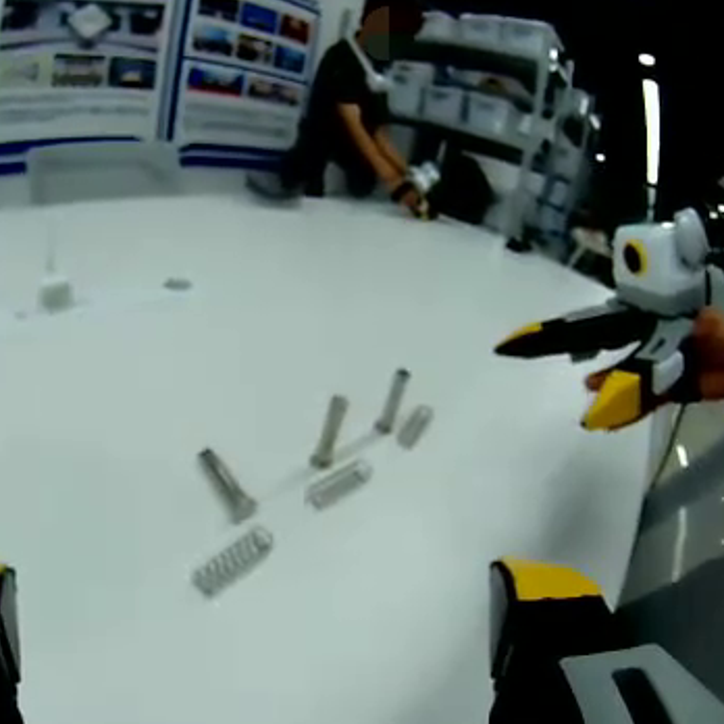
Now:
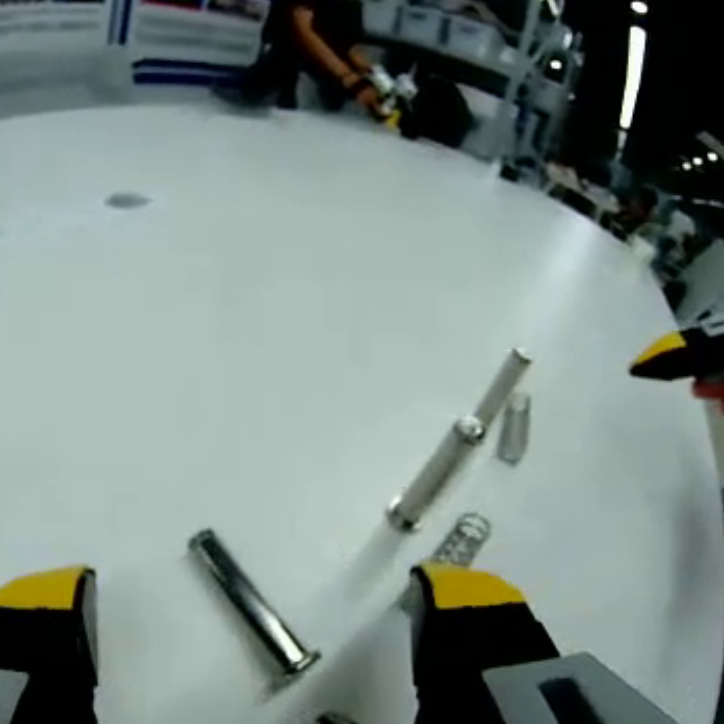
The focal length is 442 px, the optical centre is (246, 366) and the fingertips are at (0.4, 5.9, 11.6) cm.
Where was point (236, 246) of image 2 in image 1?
[258, 318]
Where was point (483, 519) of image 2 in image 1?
[368, 463]
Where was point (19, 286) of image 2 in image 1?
[113, 337]
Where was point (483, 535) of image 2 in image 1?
[367, 474]
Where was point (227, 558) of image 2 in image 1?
[216, 459]
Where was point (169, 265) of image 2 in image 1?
[212, 329]
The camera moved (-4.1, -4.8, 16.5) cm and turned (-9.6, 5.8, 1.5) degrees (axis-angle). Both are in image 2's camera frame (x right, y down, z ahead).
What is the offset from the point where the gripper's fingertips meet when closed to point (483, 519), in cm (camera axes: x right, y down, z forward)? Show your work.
In image 1: (368, 463)
Lens distortion: too large to triangulate
Depth ~ 16.7 cm
Right of the camera ~ 10.5 cm
Down from the camera ~ 6.7 cm
Offset = (right, down, depth) - fingertips = (10.5, 6.7, 16.7) - (0.4, 5.9, 11.6) = (10.1, 0.8, 5.1) cm
Would the fingertips close on that exact spot? no
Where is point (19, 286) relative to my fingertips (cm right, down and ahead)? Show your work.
In image 1: (113, 337)
Lens distortion: too large to triangulate
Depth ~ 25.0 cm
Right of the camera ~ -14.3 cm
Down from the camera ~ -5.1 cm
Offset = (right, down, depth) - fingertips = (-14.3, -5.1, 25.0) - (0.4, 5.9, 11.6) = (-14.7, -11.0, 13.4) cm
Would the fingertips close on that exact spot? no
